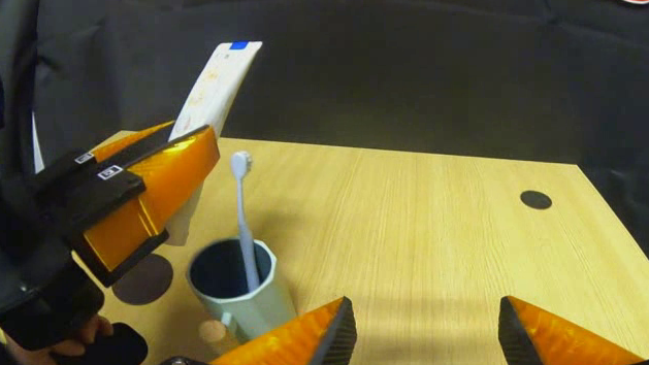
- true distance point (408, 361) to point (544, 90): 48.8 cm
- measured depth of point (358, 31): 45.6 cm
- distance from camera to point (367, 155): 57.2 cm
